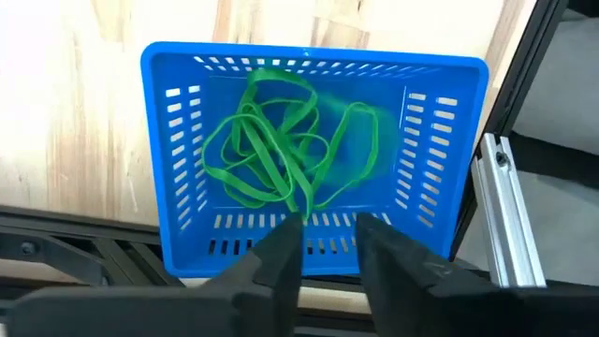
[request] Would lifting the aluminium bar straight up in the picture leave it on the right side of the image?
[reply] yes
[request] A hand reaching in from which edge of the photo is more likely to knock the aluminium bar, right or left?
[reply] right
